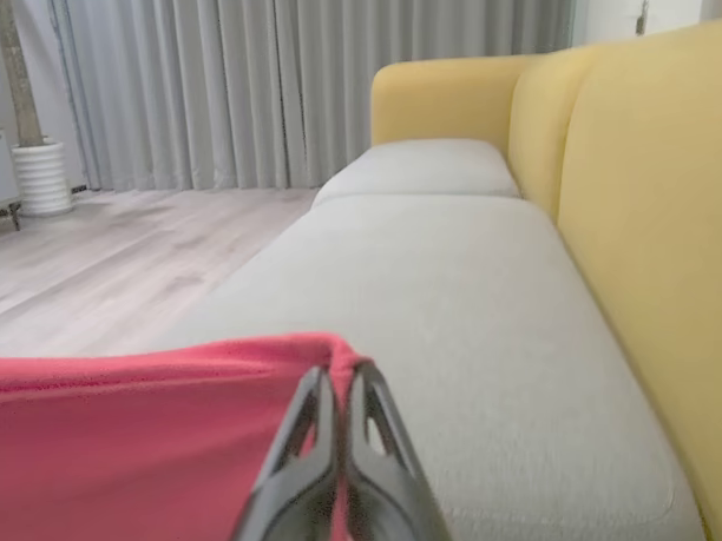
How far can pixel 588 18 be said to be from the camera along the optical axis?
265.2 centimetres

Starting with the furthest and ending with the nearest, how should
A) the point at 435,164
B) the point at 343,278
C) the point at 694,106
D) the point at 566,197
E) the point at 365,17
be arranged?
the point at 365,17 > the point at 435,164 > the point at 566,197 > the point at 343,278 > the point at 694,106

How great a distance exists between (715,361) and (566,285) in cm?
32.5

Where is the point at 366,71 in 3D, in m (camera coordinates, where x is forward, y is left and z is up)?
(3.317, -0.025, 1.078)

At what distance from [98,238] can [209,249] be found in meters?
0.625

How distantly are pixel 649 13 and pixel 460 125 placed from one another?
83.9 cm

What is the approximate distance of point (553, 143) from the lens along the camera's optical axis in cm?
140.3

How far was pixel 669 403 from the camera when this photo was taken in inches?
20.90

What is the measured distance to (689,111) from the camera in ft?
2.007

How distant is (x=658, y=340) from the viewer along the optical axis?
584mm

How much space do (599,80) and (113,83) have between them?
3203mm

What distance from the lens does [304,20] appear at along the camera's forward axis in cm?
329.1

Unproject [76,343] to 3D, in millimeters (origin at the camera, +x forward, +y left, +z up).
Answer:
(1477, 745, -190)

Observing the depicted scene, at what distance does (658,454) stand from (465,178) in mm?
1232

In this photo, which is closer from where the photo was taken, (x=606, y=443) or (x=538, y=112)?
(x=606, y=443)

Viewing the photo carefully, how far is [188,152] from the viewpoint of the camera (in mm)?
3606

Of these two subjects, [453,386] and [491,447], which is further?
[453,386]

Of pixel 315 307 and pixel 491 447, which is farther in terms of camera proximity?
pixel 315 307

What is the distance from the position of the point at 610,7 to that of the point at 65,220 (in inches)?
102.02

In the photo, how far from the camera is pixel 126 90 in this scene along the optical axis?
139.84 inches

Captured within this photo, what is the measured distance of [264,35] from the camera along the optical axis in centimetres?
334.9

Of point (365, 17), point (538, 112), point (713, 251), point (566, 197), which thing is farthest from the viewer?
point (365, 17)

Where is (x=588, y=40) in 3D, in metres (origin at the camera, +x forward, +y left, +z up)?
(2.615, -0.960, 0.968)
